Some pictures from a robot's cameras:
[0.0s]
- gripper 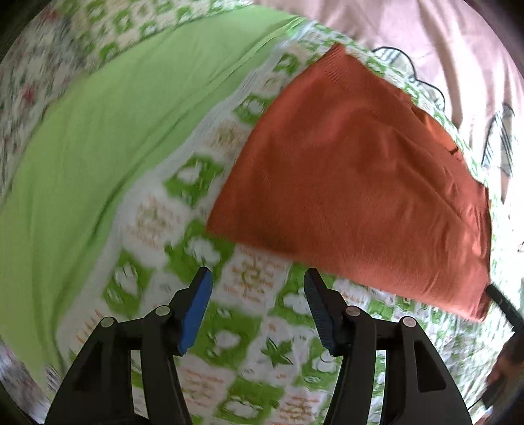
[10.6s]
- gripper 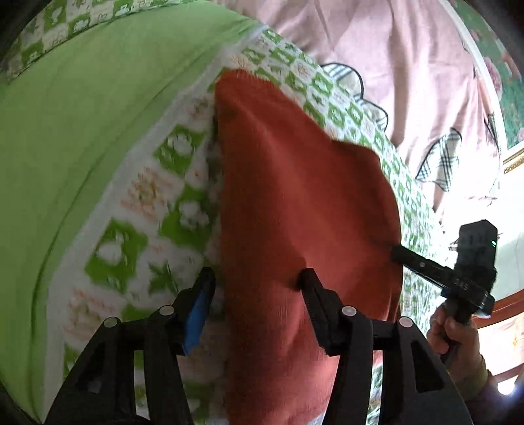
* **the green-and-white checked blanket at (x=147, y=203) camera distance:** 11.9 cm.
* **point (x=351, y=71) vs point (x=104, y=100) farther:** Point (x=351, y=71).
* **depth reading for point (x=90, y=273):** 8.7 cm.
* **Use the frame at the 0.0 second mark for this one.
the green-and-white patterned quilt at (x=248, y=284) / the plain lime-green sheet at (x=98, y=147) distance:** 17.9 cm.
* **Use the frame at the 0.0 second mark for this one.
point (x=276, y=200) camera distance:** 15.4 cm.
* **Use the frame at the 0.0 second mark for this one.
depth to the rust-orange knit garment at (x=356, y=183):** 17.0 cm.
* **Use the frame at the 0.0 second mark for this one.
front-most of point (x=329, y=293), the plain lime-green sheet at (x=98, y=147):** Point (x=329, y=293).
